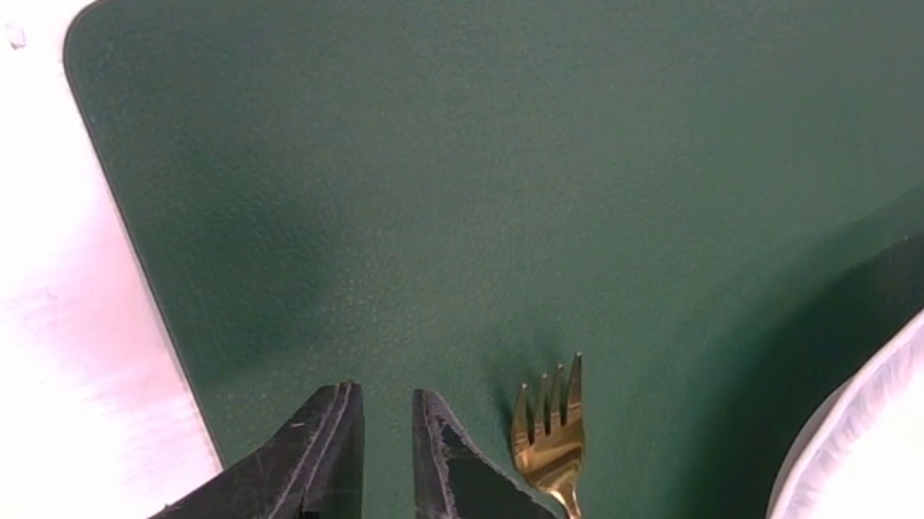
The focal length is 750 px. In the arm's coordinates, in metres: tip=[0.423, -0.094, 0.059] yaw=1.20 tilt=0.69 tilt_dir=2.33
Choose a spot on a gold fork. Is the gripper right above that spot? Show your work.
Gold fork: at (549, 429)
Where the gripper would land: (329, 332)
Offset right in the picture: about 0.066 m
Offset up in the picture: about -0.038 m
Picture right, in the arm's axes = (cos(yaw), sin(yaw)) = (cos(1.20), sin(1.20)) = (0.362, 0.932)
Picture up, in the arm's axes = (-sin(yaw), cos(yaw)) = (-0.932, 0.362)
Move = offset right * picture right + offset up * picture up = 0.066 * (0.362, 0.932) + (-0.038) * (-0.932, 0.362) = (0.059, 0.048) m
New position = tip + move = (0.423, -0.094) + (0.059, 0.048) = (0.482, -0.046) m
Distance to move = sqrt(0.059^2 + 0.048^2) = 0.076 m
Lined up (within 0.02 m)? 0.076 >= 0.02, so no
